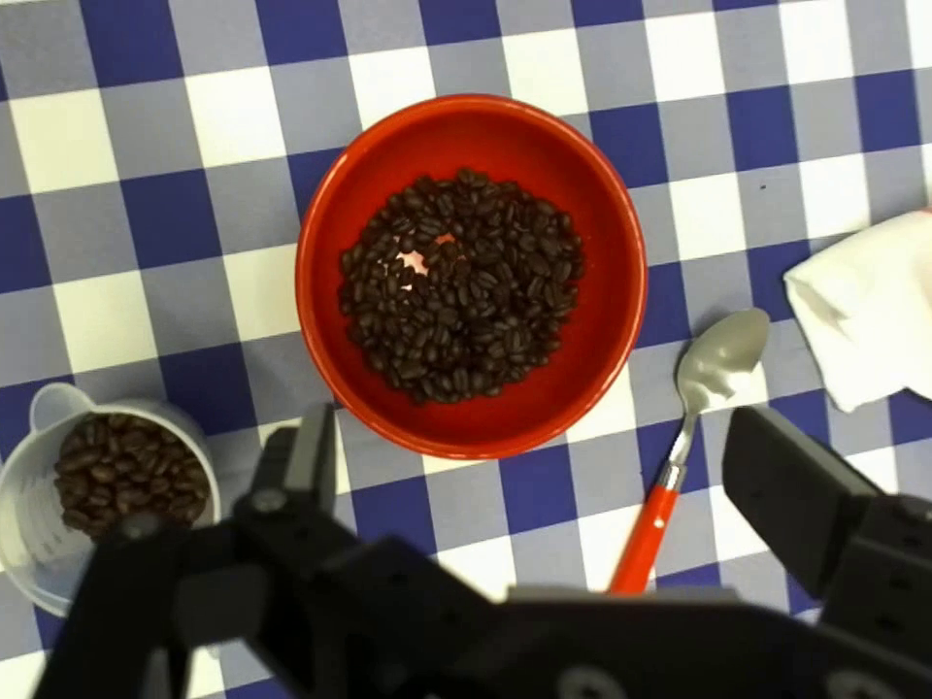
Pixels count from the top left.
From the camera's own point of view, is the white towel at 888,301 toward its right or left? right
Going by the picture, should the white towel at 888,301 be shifted left or right to make it less off-centre? left
